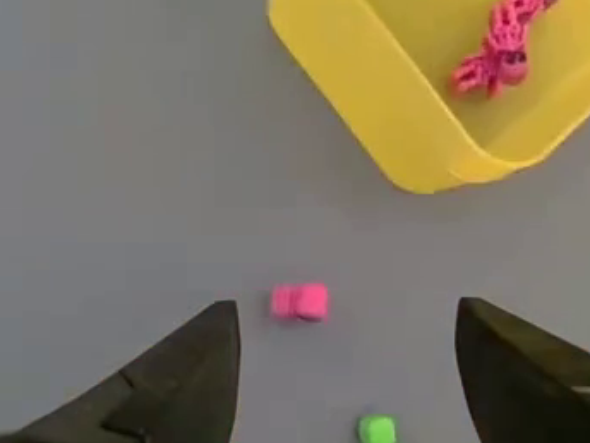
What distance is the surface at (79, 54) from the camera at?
That's 21.6 centimetres.

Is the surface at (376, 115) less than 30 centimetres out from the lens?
yep

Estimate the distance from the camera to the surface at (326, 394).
Somewhere near 20.9 centimetres.

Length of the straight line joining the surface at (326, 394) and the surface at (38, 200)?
About 12.7 centimetres, straight-line.

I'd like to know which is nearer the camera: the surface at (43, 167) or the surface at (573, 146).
The surface at (43, 167), it seems.

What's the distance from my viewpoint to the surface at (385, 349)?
Somewhere near 21.9 centimetres.

